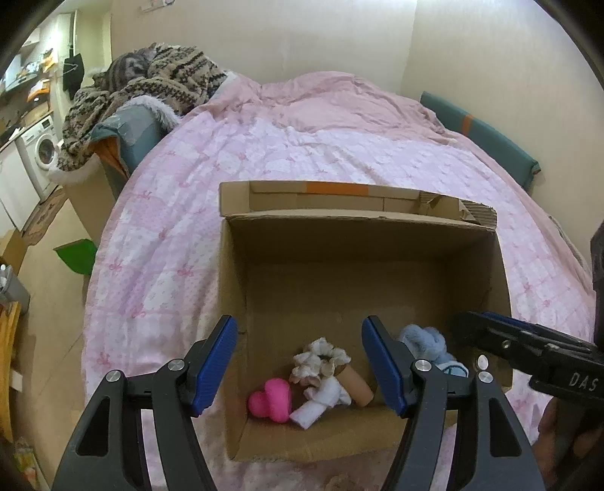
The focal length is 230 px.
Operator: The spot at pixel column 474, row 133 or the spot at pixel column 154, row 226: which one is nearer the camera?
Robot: the spot at pixel column 154, row 226
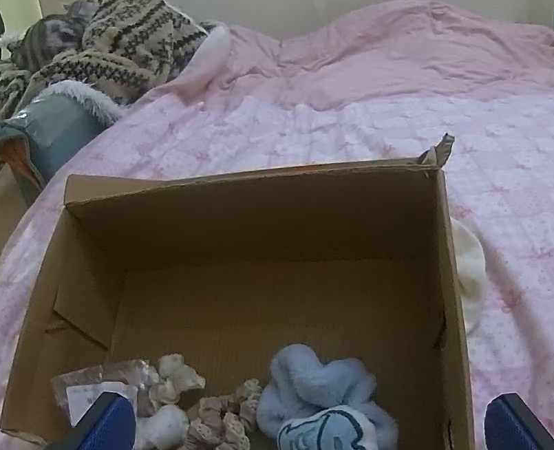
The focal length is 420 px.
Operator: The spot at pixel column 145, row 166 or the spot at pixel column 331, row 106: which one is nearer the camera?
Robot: the spot at pixel column 145, row 166
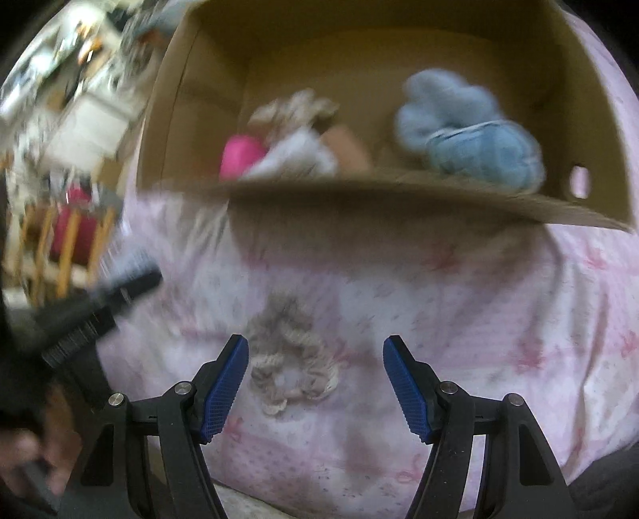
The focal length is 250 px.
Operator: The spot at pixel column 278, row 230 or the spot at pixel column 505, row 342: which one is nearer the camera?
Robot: the spot at pixel column 505, row 342
